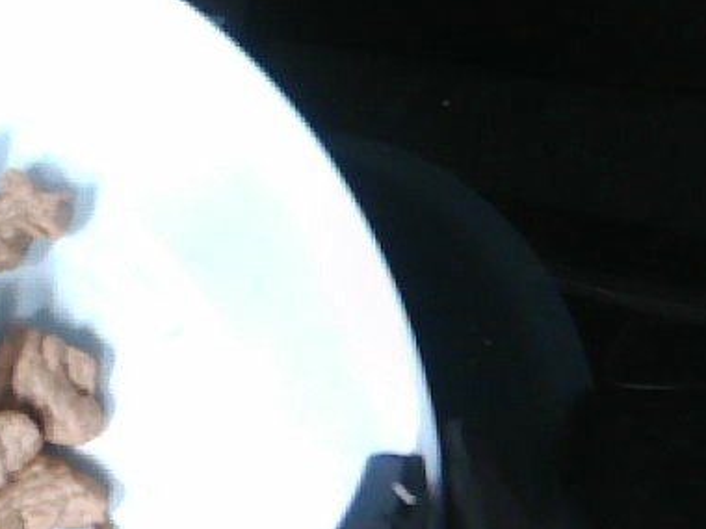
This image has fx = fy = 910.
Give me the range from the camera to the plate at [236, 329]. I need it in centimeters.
It's 13.6 cm away.
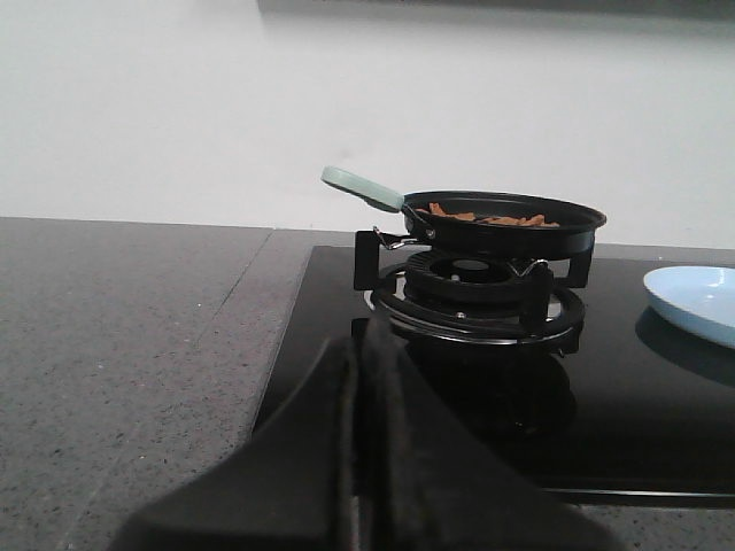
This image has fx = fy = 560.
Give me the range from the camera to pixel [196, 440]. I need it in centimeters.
It's 28.8 cm away.
